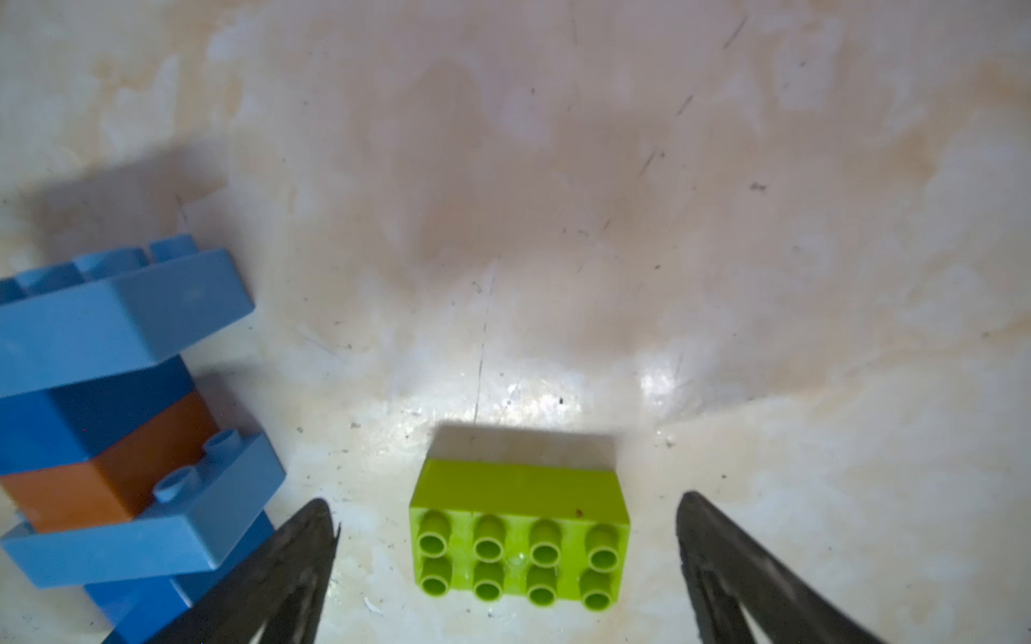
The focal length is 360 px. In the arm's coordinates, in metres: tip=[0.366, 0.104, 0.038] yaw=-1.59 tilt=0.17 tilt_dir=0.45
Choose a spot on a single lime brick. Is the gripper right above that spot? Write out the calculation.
Single lime brick: at (518, 535)
Spot straight below the gripper: (512, 446)
Gap right in the picture ≈ 0.003 m
Gap up in the picture ≈ -0.015 m
Picture right, in the arm's axes = (cos(yaw), sin(yaw)) = (cos(-1.59), sin(-1.59)) = (-0.019, -1.000)
Picture up, in the arm's axes = (-sin(yaw), cos(yaw)) = (1.000, -0.019)
Move = gap right × picture right + gap up × picture up = 0.003 × (-0.019, -1.000) + (-0.015) × (1.000, -0.019) = (-0.015, -0.003) m
Goal = tip + move = (0.366, 0.104) + (-0.015, -0.003) = (0.351, 0.101) m
Distance to move = √((-0.015)² + (-0.003)²) = 0.015 m
Lined up (within 0.02 m)? 0.015 < 0.02, so yes
